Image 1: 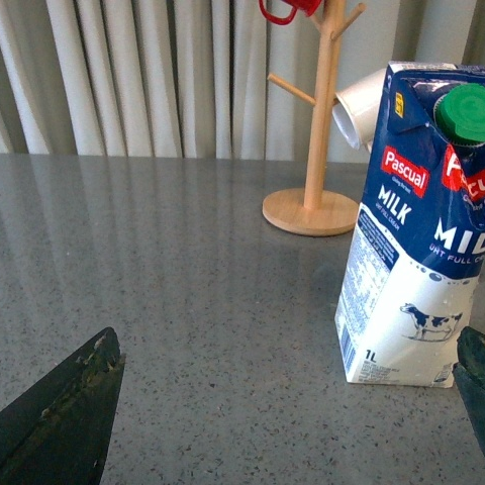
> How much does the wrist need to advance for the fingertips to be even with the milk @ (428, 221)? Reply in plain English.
About 11.1 cm.
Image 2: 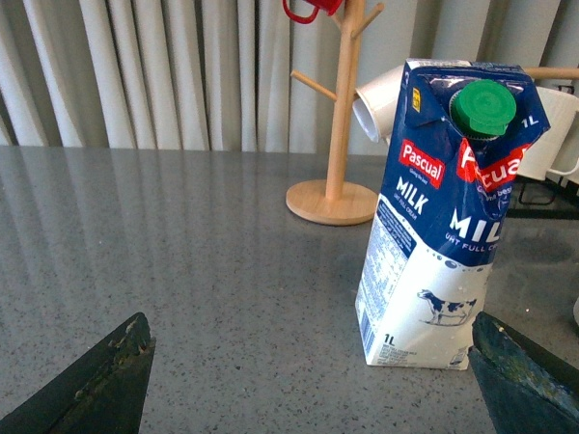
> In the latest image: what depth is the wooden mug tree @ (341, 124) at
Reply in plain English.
45.4 cm from the camera.
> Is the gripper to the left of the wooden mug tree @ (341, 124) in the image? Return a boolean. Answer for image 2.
True
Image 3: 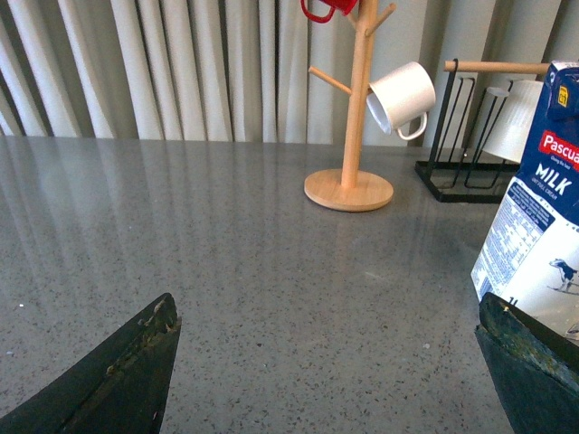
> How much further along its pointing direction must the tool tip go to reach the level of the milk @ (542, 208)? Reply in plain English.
15.1 cm more.
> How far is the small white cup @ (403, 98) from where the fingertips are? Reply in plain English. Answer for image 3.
Something like 39.1 cm.
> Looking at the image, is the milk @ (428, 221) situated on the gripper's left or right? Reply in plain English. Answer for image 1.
Confirmed: right.
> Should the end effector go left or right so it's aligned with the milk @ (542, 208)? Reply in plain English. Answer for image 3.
I'd say right.
